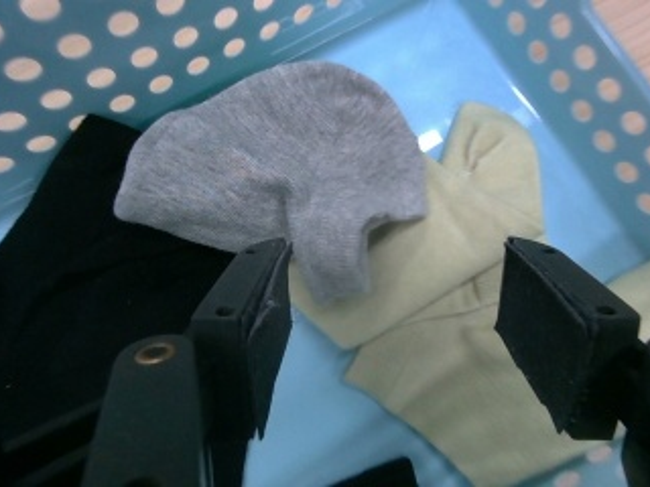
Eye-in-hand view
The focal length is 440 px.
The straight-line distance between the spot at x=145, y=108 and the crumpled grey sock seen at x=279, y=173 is 6 cm.
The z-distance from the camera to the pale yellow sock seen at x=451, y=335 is 17 cm.
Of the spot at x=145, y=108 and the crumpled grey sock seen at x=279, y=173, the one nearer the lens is the crumpled grey sock seen at x=279, y=173.
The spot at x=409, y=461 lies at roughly 16 cm from the camera.
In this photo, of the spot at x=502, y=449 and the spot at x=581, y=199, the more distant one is the spot at x=581, y=199.
